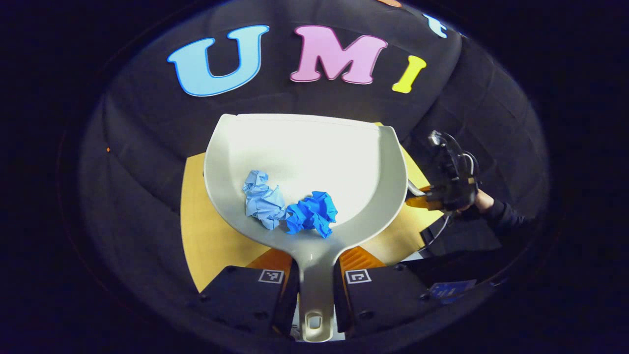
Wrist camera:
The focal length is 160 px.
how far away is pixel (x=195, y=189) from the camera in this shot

15.9 inches

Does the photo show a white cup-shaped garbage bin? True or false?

false

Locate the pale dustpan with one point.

(x=304, y=162)

